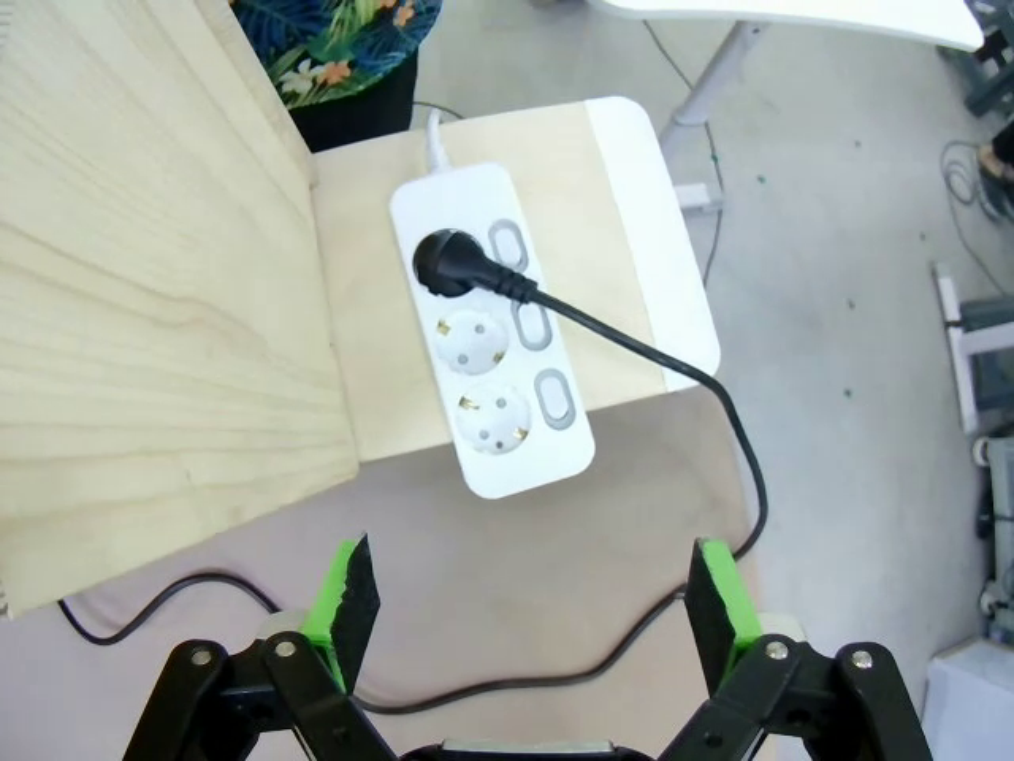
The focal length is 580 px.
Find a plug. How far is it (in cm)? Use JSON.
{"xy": [452, 265], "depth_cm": 28.7}
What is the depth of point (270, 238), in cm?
22.5
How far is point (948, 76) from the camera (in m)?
1.505
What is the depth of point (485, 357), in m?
0.292
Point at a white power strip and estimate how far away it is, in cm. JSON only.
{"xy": [498, 355], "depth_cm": 29.3}
